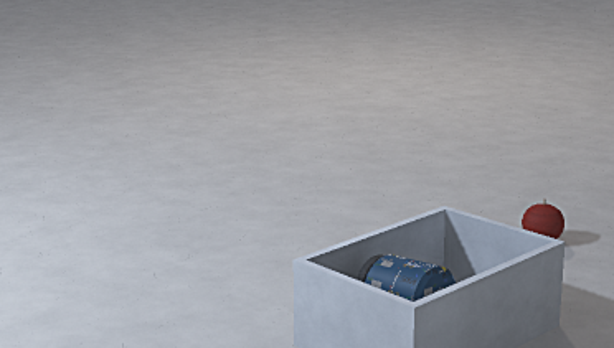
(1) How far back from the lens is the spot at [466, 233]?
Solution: 5.1 feet.
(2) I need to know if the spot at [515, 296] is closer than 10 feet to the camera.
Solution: Yes.
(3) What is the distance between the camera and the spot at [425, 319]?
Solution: 4.1 feet.
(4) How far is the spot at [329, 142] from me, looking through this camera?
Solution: 7.7 feet.
